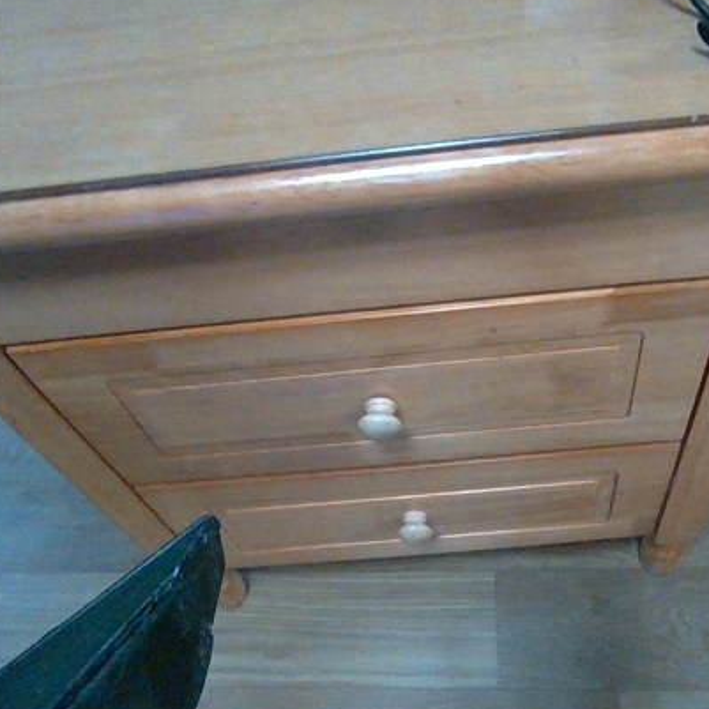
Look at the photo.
Prompt: How far left/right must the TCP travel to sit in line with the drawer at (230,395)?
Response: left by 0.129 meters

Prompt: tcp to the drawer at (230,395) along the approach axis, how far
Response: 0.266 meters

